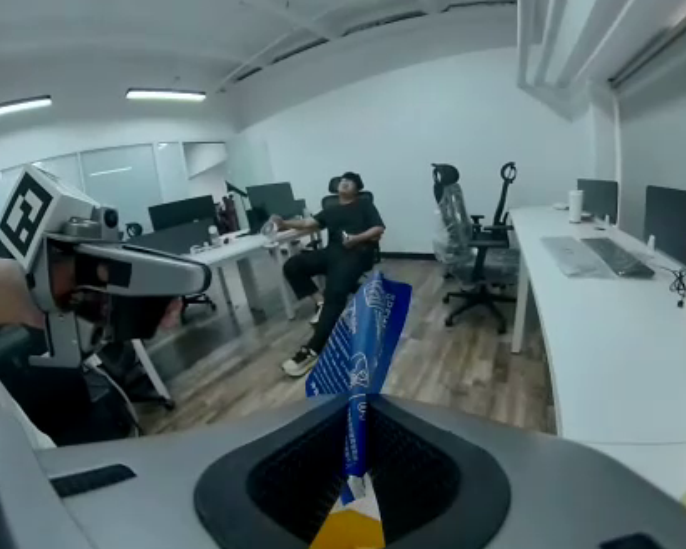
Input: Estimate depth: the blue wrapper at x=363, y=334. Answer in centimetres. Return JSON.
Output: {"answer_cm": 11.4}
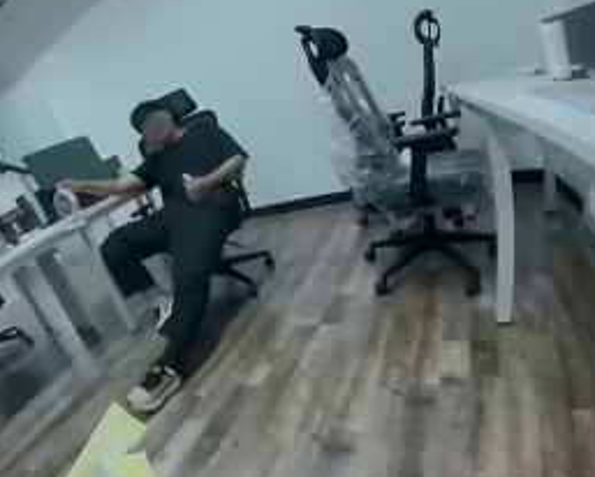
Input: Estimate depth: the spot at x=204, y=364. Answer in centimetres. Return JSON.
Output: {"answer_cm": 140.0}
